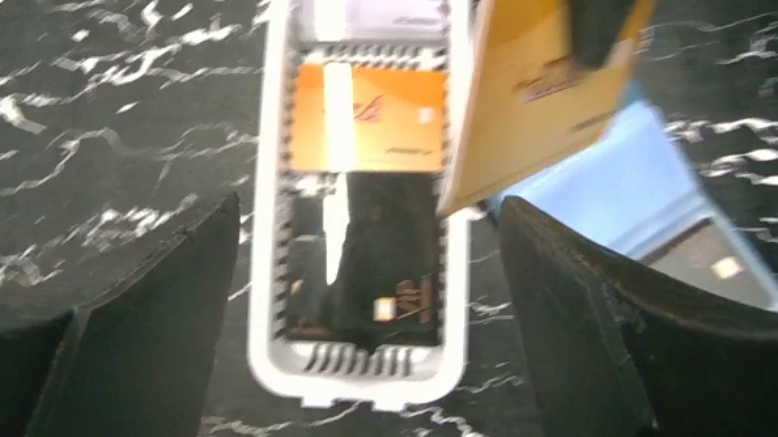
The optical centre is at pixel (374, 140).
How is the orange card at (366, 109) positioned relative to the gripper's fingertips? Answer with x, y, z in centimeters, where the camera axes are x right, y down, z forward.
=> [-0.2, -3.5, 16.4]
